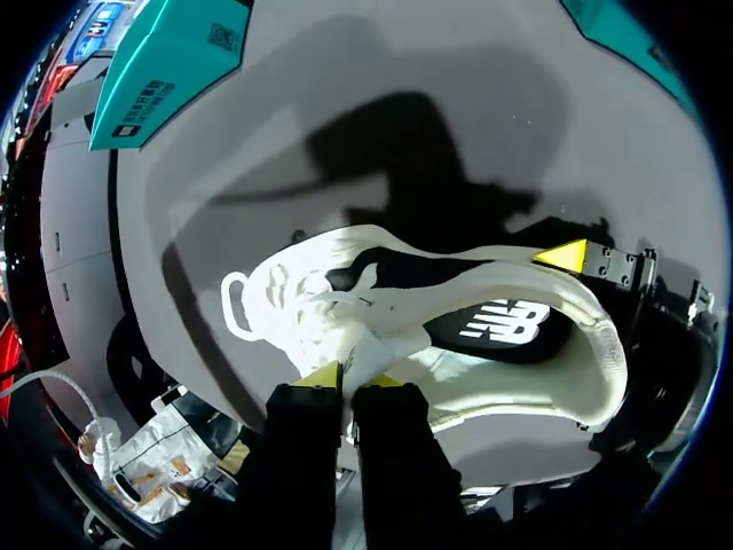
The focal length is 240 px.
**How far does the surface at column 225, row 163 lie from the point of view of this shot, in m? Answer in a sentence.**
From the viewpoint of this photo, the surface at column 225, row 163 is 0.235 m away.

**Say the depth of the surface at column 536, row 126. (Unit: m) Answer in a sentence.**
From where the picture was taken, the surface at column 536, row 126 is about 0.124 m away.

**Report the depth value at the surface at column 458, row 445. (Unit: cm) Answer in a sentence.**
From where the picture was taken, the surface at column 458, row 445 is about 22.9 cm away.

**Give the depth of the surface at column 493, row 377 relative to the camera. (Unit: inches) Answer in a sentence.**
The z-distance from the camera to the surface at column 493, row 377 is 5.0 in.

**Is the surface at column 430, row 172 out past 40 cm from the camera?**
no

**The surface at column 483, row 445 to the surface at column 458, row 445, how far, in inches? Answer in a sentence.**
The surface at column 458, row 445 lies at a distance from the surface at column 483, row 445 of about 1.3 in.

